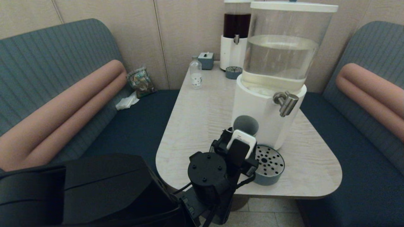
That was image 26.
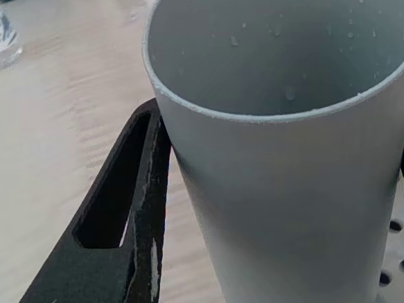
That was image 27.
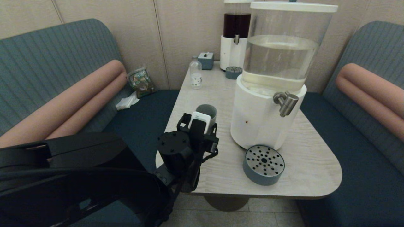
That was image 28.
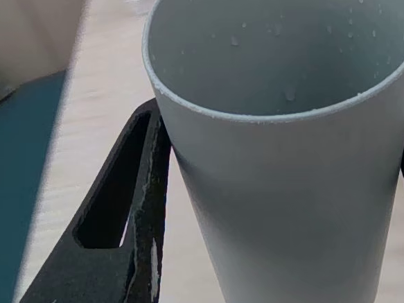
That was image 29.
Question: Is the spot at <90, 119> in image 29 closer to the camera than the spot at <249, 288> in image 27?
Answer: No.

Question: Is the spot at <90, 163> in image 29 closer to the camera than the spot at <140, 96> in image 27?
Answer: Yes.

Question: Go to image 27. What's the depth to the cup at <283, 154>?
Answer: Approximately 8.5 cm.

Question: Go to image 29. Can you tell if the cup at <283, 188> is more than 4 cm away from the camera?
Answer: Yes.

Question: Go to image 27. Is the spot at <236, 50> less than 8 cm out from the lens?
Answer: No.

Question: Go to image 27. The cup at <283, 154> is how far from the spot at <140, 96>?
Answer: Approximately 41.8 cm.

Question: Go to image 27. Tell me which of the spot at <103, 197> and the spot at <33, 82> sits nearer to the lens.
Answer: The spot at <103, 197>.

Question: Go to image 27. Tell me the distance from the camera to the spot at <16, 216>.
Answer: Approximately 39.3 cm.

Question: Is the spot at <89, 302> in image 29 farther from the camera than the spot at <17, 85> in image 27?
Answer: No.

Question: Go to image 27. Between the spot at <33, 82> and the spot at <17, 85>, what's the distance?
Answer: Approximately 2.0 cm.

